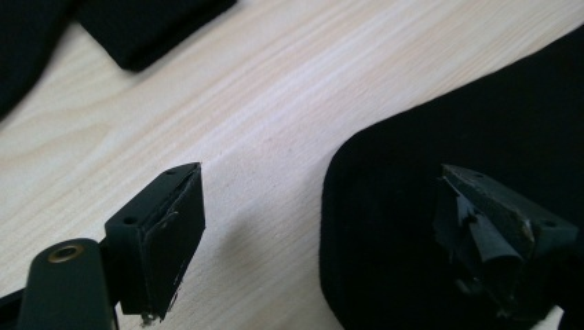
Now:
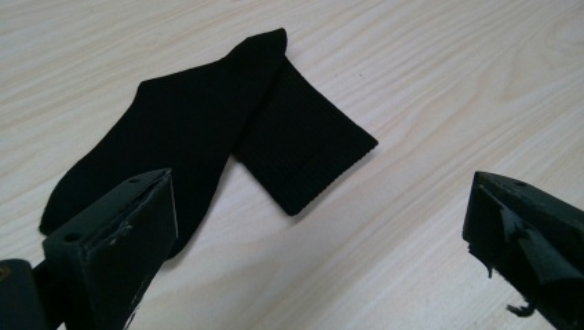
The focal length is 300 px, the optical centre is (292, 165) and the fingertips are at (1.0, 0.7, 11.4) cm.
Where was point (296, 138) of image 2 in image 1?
out of view
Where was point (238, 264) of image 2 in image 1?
[65, 130]
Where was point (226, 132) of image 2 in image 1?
out of view
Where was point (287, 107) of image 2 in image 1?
out of view
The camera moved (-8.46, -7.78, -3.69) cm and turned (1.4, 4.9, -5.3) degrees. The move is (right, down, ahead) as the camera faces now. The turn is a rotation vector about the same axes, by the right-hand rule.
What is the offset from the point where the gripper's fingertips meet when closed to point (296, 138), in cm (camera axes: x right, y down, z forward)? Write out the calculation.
In image 1: out of view, so can't triangulate
Depth by eye ≈ 18.8 cm
Right of the camera = (x − centre x) × depth ÷ focal length = (296 − 292) × 18.8 ÷ 300 = 0.3 cm
Down from the camera = (y − centre y) × depth ÷ focal length = (138 − 165) × 18.8 ÷ 300 = -1.7 cm
Offset = (right, down, depth) − fingertips = (0.3, -1.7, 18.8) − (1.0, 0.7, 11.4) = (-0.7, -2.4, 7.4) cm
Would closing now pinch that exact spot? no
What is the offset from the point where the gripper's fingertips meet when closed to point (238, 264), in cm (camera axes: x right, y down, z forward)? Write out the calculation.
In image 1: (65, 130)
Lens distortion: small
Without the rotation = (65, 130) rotated by (-1.4, -4.9, 5.3) degrees = (27, 112)
Disparity in x = 27 − 238 = -211 px
Pixels from centre = 27 − 292 = -265 px
Depth = (focal length × move right − pixels from centre × move ahead) ÷ disparity = (300 × (-8.46) − (-265) × (-3.69)) ÷ (-211) = (-2538 − 977.85) ÷ (-211) = -3515.85 ÷ (-211) = 16.7 cm
Right of the camera = (x − centre x) × depth ÷ focal length = (238 − 292) × 16.7 ÷ 300 = -3.0 cm
Down from the camera = (y − centre y) × depth ÷ focal length = (264 − 165) × 16.7 ÷ 300 = 5.5 cm
Offset = (right, down, depth) − fingertips = (-3.0, 5.5, 16.7) − (1.0, 0.7, 11.4) = (-4.0, 4.8, 5.3) cm
Would closing now pinch that exact spot? no
